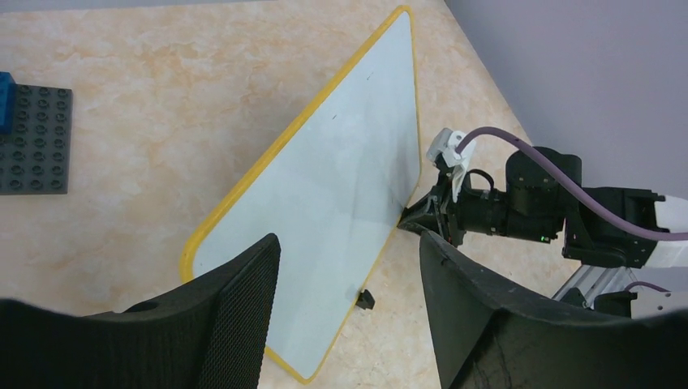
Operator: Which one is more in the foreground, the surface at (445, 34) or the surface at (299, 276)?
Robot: surface at (299, 276)
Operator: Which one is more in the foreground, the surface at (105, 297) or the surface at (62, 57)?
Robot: surface at (105, 297)
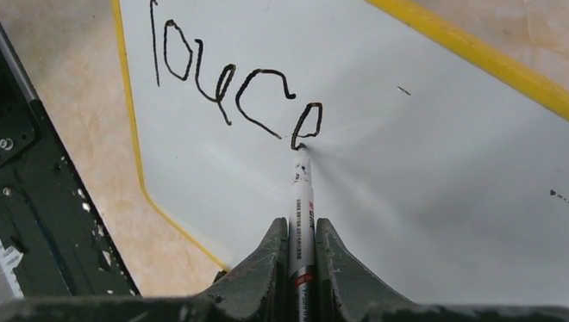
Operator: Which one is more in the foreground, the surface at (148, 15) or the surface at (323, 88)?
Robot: surface at (323, 88)
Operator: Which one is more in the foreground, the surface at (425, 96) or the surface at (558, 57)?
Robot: surface at (425, 96)
